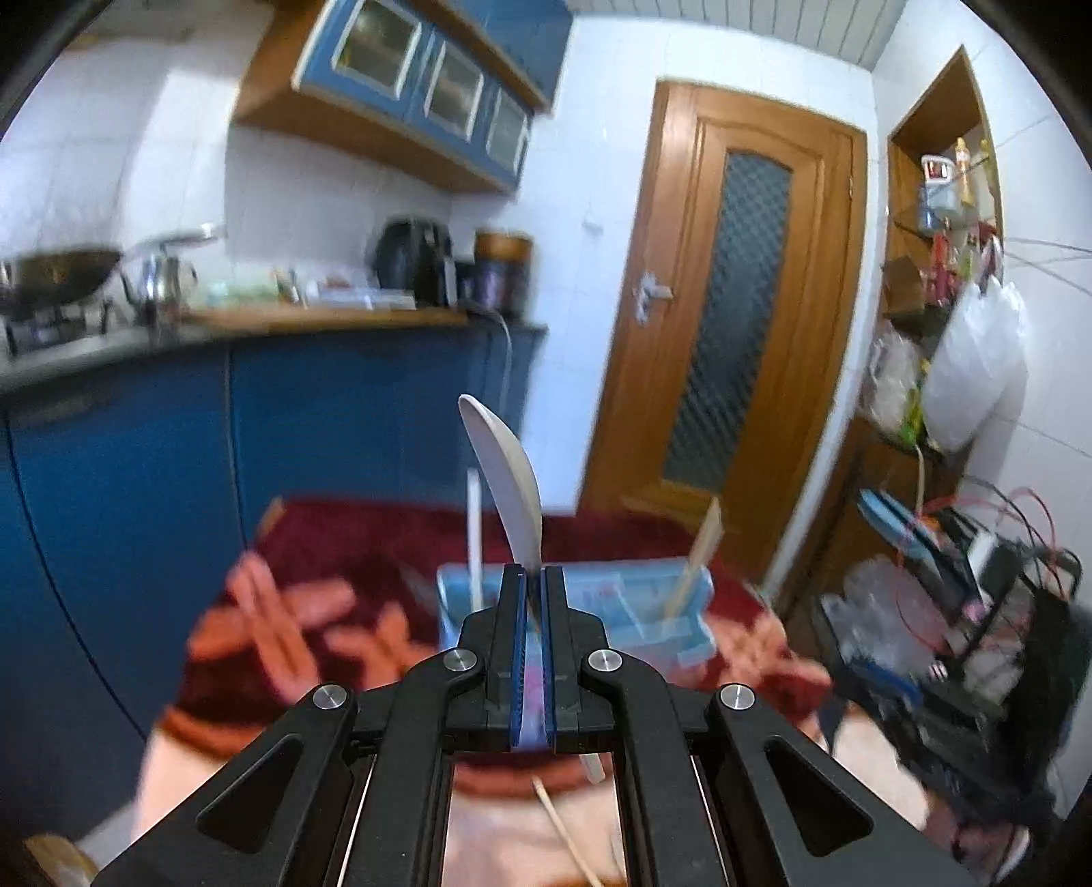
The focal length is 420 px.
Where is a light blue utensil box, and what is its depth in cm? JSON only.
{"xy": [615, 615], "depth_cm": 28.6}
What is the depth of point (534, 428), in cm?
172.2
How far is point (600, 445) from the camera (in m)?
1.547
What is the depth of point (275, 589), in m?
0.319
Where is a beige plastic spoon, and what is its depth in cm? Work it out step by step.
Location: (506, 478)
Edges: (488, 487), (532, 470)
Span in pixels = sqrt((532 - 488)**2 + (487 - 470)**2) = 47 px
Real span ~ 1.3 cm
Depth = focal length * real span / span in pixels = 420 * 1.3 / 47 = 11.6 cm
